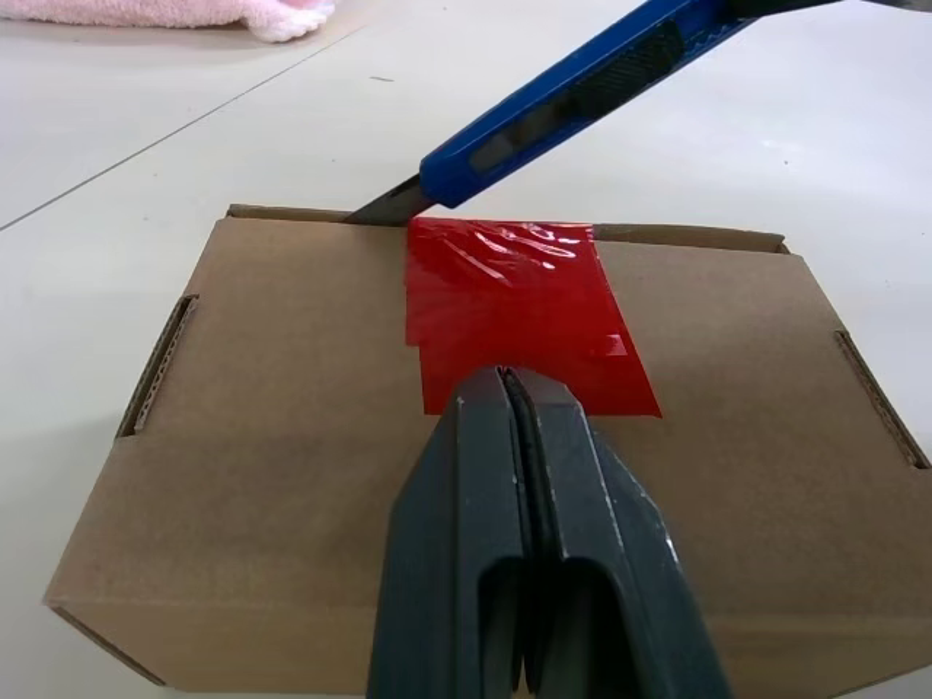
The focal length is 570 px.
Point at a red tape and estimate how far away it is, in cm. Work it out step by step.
Location: (517, 312)
Endpoints: (406, 316), (620, 317)
Apparent span = √((620 - 406)² + (317 - 316)²) = 214 px
Actual span ≈ 4.6 cm
Depth = focal length × actual span / apparent span = 570 × 4.6 / 214 = 12.3 cm
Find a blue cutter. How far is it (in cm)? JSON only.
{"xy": [583, 95], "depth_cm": 11.2}
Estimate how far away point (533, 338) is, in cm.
11.8
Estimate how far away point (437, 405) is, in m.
0.107
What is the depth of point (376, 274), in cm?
12.9
